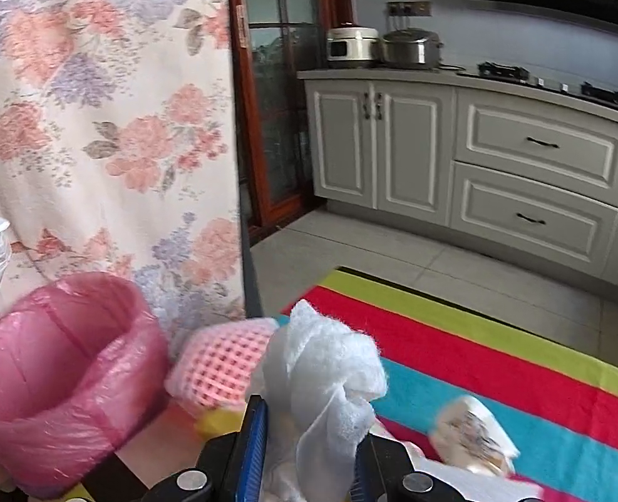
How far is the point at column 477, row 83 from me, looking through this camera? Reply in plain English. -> In camera coordinates, the point at column 477, row 83 has a depth of 131.6 centimetres.
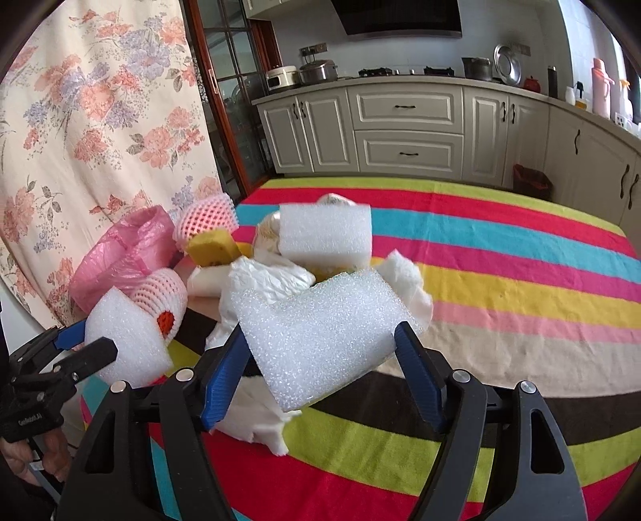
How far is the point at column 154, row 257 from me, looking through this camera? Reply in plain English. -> In camera coordinates, the point at column 154, row 257 has a depth of 32.0 centimetres.
